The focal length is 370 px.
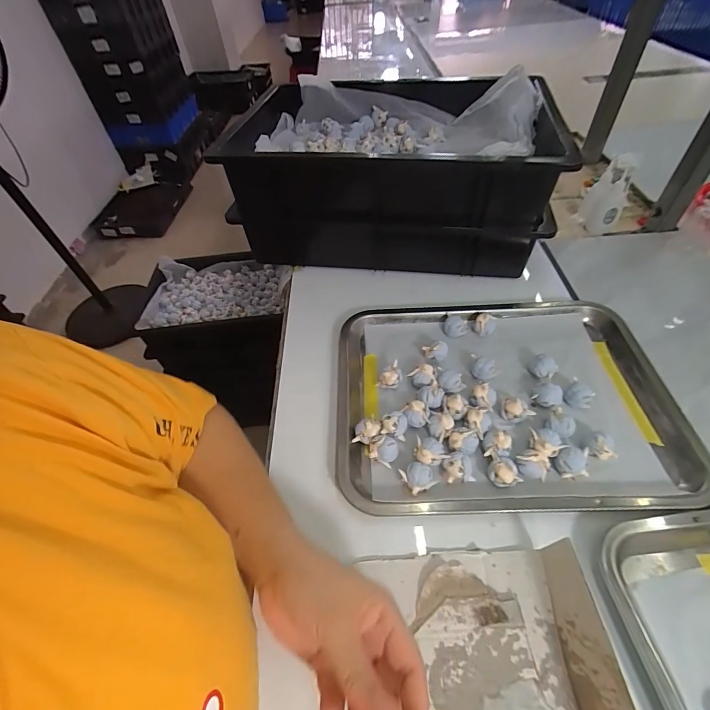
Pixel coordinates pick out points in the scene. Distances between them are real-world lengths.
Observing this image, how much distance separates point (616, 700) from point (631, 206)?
745mm

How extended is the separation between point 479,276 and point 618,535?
1.200ft

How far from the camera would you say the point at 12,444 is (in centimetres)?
17.0

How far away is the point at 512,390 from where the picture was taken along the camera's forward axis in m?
0.430

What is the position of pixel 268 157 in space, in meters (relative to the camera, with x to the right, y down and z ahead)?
(-0.108, -0.246, 0.462)

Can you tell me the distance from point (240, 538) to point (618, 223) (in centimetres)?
74.5

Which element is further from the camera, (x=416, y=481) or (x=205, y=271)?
(x=205, y=271)

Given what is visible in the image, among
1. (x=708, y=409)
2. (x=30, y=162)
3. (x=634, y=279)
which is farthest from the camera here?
(x=30, y=162)

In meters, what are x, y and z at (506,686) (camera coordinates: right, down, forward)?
(0.109, 0.239, 0.267)

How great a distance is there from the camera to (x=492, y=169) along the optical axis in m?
0.436

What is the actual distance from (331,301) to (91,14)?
2392mm

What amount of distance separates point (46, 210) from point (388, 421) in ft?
8.058

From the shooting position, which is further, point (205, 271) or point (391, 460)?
point (205, 271)

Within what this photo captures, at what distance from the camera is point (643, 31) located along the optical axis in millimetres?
667

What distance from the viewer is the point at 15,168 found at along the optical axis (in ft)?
4.613

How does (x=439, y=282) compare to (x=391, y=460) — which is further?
(x=439, y=282)

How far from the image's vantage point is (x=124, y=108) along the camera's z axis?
86.50 inches

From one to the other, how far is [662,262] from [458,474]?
49.9 cm

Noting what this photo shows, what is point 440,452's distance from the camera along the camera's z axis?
1.185ft

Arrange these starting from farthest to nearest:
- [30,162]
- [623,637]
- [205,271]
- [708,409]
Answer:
[30,162], [205,271], [708,409], [623,637]

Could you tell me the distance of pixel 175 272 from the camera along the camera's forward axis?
1.076 metres

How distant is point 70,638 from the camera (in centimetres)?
15.9

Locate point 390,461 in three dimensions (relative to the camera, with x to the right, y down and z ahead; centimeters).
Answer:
(3.5, 10.7, 37.3)
